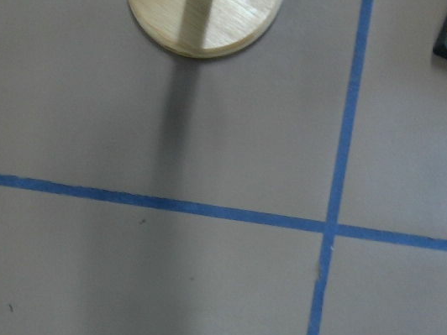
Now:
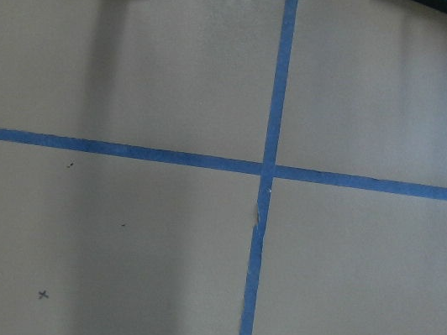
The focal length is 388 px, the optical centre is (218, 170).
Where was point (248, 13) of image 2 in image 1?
[314, 79]
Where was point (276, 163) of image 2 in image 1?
[338, 222]
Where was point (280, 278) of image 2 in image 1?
[339, 330]
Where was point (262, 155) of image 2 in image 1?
[325, 214]
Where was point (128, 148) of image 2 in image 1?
[198, 206]
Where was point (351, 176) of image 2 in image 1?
[408, 236]
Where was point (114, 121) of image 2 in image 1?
[185, 180]
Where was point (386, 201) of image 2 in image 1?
[440, 259]
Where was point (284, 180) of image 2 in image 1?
[345, 237]
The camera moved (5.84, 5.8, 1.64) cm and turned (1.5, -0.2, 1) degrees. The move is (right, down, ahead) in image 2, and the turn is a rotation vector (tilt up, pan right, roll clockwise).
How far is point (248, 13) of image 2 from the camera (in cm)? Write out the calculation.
Same point in image 1: (314, 79)
Lens distortion: small
Without the rotation = (314, 79) rotated by (-1.5, 0.2, -1) degrees = (313, 88)
Shift in y = 88 − 13 = 75 px
Pixels from centre = 88 − 170 = -82 px
Depth = (focal length × move down − pixels from centre × move ahead) / shift = (388 × 5.8 − (-82) × 1.64) / 75 = (2250.4 − (-134.48)) / 75 = 2384.88 / 75 = 31.8 cm
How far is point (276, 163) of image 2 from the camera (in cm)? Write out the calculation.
Same point in image 1: (338, 222)
Lens distortion: small
Without the rotation = (338, 222) rotated by (-1.5, 0.2, -1) degrees = (341, 230)
Shift in y = 230 − 163 = 67 px
Pixels from centre = 230 − 170 = 60 px
Depth = (focal length × move down − pixels from centre × move ahead) / shift = (388 × 5.8 − 60 × 1.64) / 67 = (2250.4 − 98.4) / 67 = 2152 / 67 = 32.1 cm
